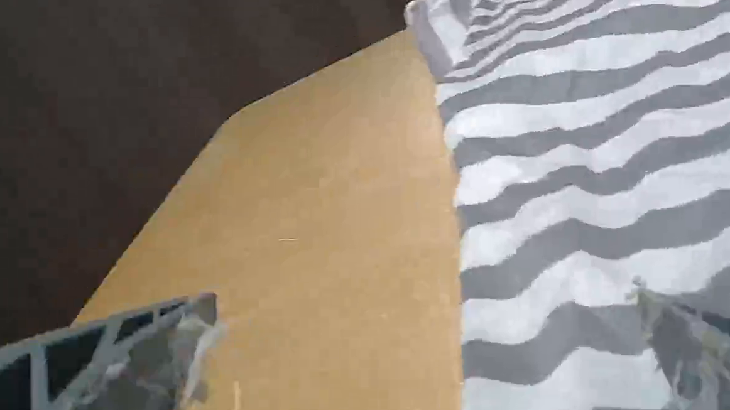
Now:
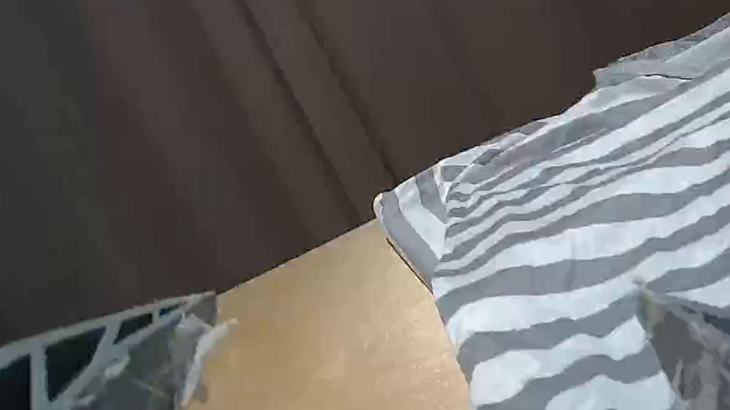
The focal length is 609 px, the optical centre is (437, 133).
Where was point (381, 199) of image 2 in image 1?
[412, 5]
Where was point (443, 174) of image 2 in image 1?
out of view
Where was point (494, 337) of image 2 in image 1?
[484, 143]
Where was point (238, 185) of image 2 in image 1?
out of view
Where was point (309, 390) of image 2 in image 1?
[321, 185]
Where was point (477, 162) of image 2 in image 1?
out of view
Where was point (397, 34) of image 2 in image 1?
out of view
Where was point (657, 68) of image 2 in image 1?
out of view
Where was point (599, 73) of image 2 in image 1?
out of view
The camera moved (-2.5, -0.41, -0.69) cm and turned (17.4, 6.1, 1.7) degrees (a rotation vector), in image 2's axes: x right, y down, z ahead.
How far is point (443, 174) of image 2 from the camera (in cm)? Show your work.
In image 1: out of view, so can't triangulate
Depth ≈ 42.9 cm
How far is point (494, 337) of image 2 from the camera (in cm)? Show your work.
In image 1: (484, 143)
Lens distortion: small
Without the rotation = (484, 143) rotated by (-17.4, -6.1, -1.7) degrees = (422, 334)
Shift in x = 422 - 494 = -72 px
Pixels from centre = 422 - 437 = -15 px
Depth = (focal length × move right - pixels from centre × move ahead) / shift = (609 × (-2.5) - (-15) × (-0.69)) / (-72) = (-1522.5 - 10.35) / (-72) = -1532.85 / (-72) = 21.3 cm
